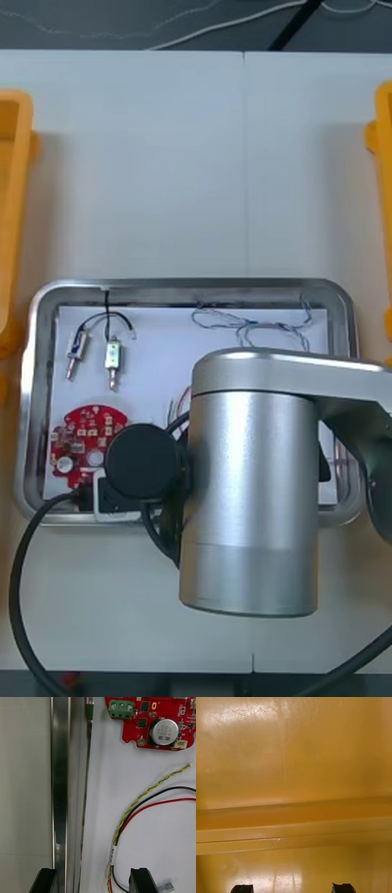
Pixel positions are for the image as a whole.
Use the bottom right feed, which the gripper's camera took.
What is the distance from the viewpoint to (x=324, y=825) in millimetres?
191

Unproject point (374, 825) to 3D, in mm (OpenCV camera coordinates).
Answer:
(84, 33, 188)

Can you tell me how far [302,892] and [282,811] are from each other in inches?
5.83

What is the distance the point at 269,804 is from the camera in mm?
254

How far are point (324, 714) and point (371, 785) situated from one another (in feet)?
0.36

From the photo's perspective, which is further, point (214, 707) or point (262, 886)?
point (262, 886)

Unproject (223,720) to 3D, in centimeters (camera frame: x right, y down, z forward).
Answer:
(-8.9, -9.3, 23.2)

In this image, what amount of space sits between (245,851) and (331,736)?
0.17 metres

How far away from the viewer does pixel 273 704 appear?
0.23 m

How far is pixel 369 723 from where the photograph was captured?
0.745 ft

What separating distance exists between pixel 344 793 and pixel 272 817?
0.341ft

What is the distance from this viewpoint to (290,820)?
0.20 metres

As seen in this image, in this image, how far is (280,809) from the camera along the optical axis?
0.24m

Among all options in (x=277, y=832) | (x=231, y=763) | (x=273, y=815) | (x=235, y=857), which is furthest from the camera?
(x=235, y=857)

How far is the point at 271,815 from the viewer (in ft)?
0.73

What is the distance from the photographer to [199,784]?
252 millimetres

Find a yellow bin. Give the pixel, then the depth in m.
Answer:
(215, 869), 0.280 m

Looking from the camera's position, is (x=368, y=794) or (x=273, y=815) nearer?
(x=273, y=815)
